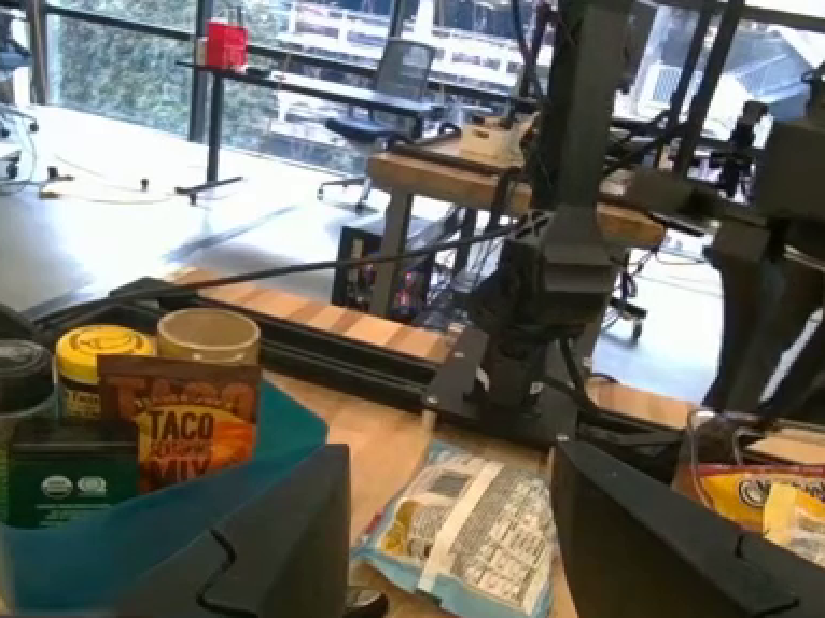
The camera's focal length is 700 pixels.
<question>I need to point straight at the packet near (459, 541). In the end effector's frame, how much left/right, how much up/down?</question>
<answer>2.3 cm to the right; 17.5 cm down.</answer>
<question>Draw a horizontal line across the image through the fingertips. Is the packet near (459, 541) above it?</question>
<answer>No.</answer>
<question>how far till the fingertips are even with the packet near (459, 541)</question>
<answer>Approximately 23.4 cm.</answer>
